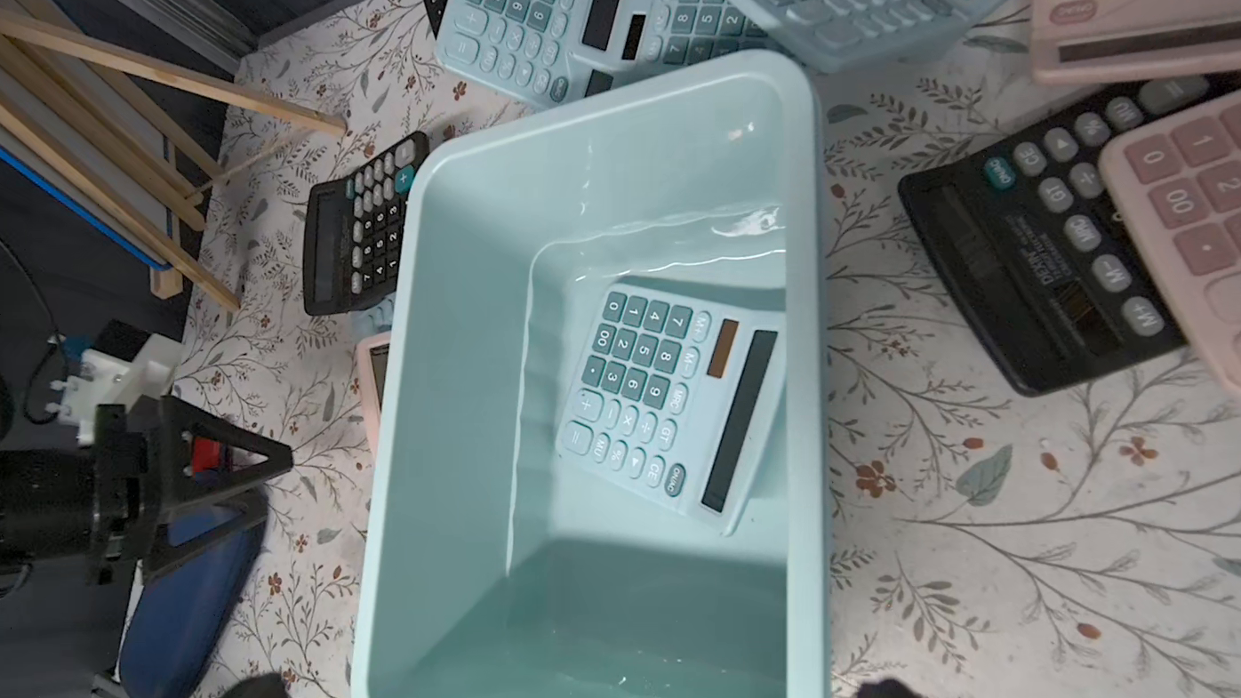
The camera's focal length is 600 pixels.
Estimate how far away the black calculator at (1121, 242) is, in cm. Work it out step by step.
True size: about 12.3 cm
Edges: (1062, 109), (1169, 349)
Size in the image = sqrt((1169 - 1062)^2 + (349 - 109)^2) = 263 px
Depth = focal length * true size / size in the image = 600 * 12.3 / 263 = 28.1 cm
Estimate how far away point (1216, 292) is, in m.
0.249
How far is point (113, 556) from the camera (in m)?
0.328
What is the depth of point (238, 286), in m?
0.671
